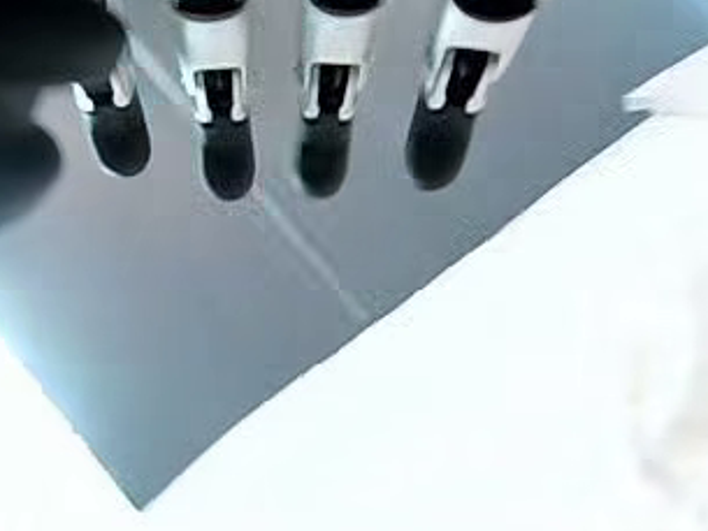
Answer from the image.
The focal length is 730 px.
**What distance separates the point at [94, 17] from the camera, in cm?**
The camera is 6.2 cm from the point at [94, 17].

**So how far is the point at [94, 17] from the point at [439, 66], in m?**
Around 0.113 m.

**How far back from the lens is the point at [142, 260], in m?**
I'd estimate 1.196 m.

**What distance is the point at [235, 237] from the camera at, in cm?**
The point at [235, 237] sits about 120.3 cm away.

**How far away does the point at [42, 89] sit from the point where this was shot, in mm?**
Looks like 61 mm.

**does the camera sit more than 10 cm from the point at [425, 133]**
yes

